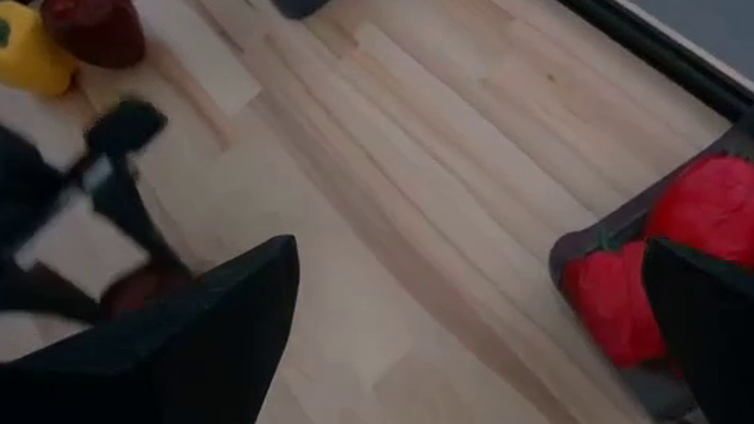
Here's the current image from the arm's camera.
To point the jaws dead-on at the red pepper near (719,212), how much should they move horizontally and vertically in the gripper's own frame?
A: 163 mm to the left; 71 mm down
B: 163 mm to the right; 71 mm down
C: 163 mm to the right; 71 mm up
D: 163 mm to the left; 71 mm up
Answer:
B
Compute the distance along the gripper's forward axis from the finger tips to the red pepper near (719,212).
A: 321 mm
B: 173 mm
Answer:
B
